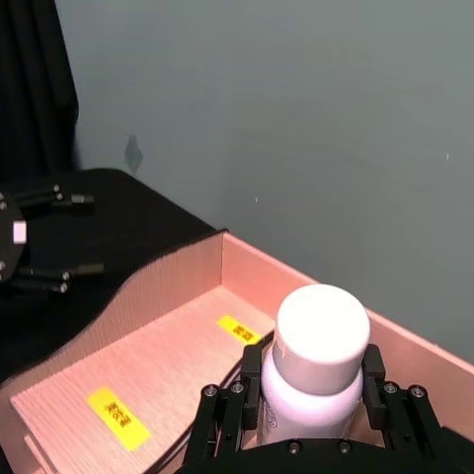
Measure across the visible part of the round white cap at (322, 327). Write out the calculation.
Actual size ≈ 3.9 cm
Edges: (313, 394), (329, 285)
Apparent size = √((329 − 313)² + (394 − 285)²) = 110 px
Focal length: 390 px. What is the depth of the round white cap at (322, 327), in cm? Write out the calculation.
Depth = focal length × actual size / apparent size = 390 × 3.9 / 110 = 13.8 cm
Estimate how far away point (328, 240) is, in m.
0.48
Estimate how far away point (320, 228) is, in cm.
48.1
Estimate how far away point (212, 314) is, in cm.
32.0
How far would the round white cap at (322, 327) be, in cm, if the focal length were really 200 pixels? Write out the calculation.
Depth = focal length × actual size / apparent size = 200 × 3.9 / 110 = 7.1 cm
